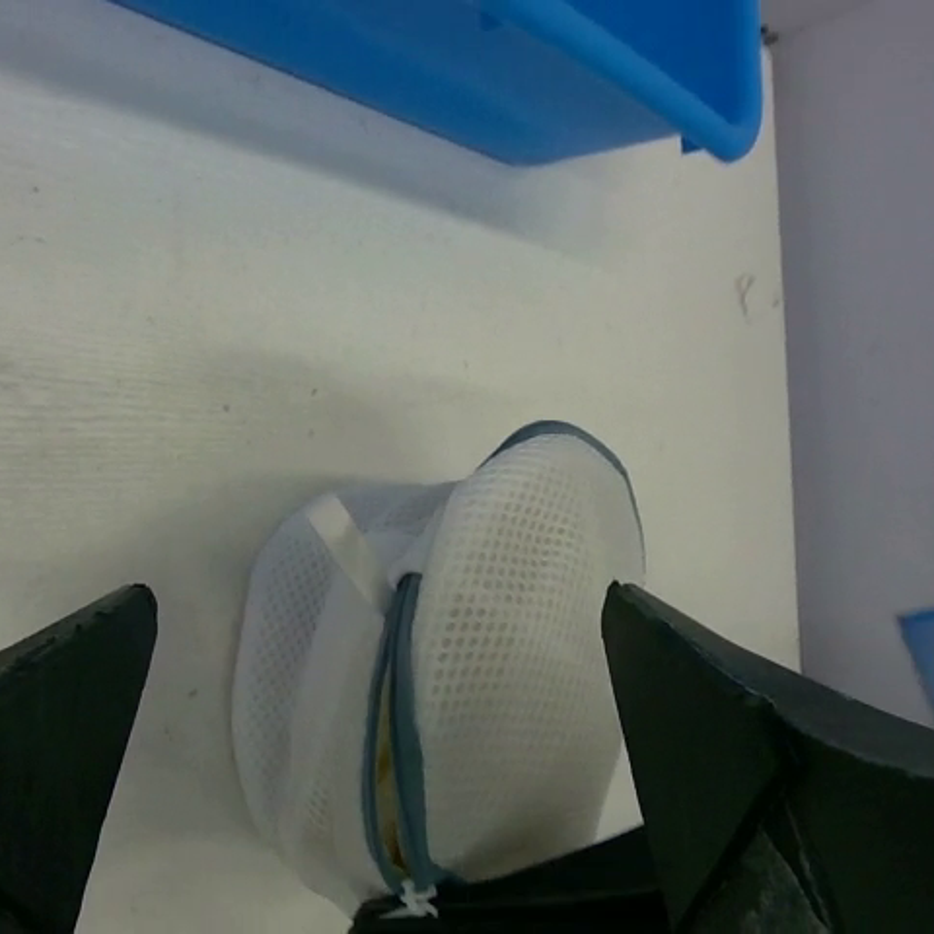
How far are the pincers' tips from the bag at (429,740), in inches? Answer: 2.4in
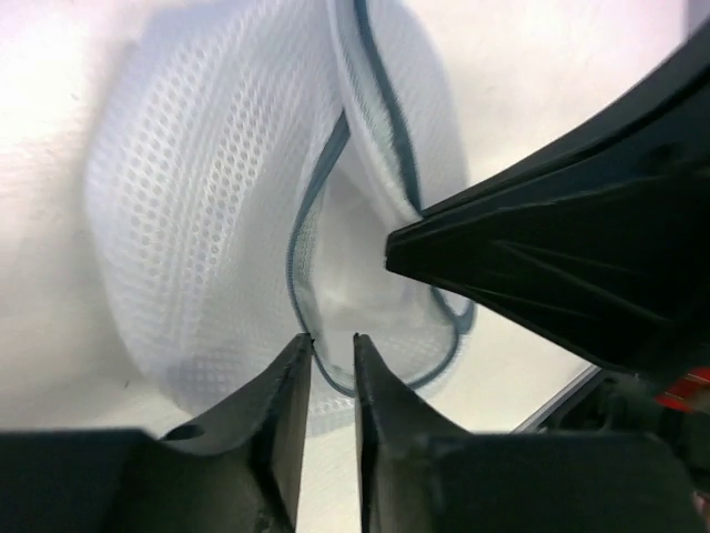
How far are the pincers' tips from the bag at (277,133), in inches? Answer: 3.7in
